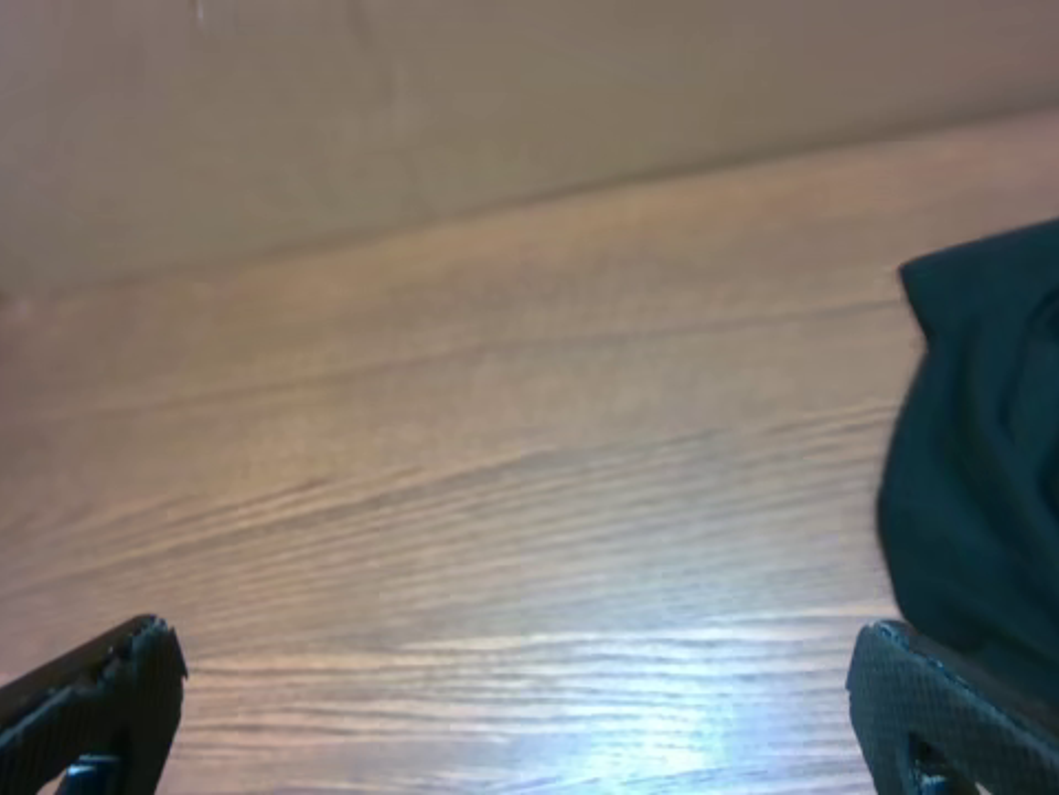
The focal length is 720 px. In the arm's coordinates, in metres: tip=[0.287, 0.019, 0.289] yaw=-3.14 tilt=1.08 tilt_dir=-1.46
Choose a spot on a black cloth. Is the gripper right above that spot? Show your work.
Black cloth: at (1053, 495)
Going straight down, the gripper lands: below the picture
Error right in the picture ~ 0.231 m
Error up in the picture ~ 0.155 m
Picture right, in the arm's axes = (cos(yaw), sin(yaw)) = (cos(-3.14), sin(-3.14)) = (-1.000, -0.002)
Picture up, in the arm's axes = (-sin(yaw), cos(yaw)) = (0.002, -1.000)
Move = error right * picture right + error up * picture up = 0.231 * (-1.000, -0.002) + 0.155 * (0.002, -1.000) = (-0.231, -0.155) m
Goal = tip + move = (0.287, 0.019) + (-0.231, -0.155) = (0.056, -0.136) m
Distance to move = sqrt((-0.231)**2 + (-0.155)**2) = 0.278 m
Lined up (within 0.02 m)? 0.278 >= 0.02, so no
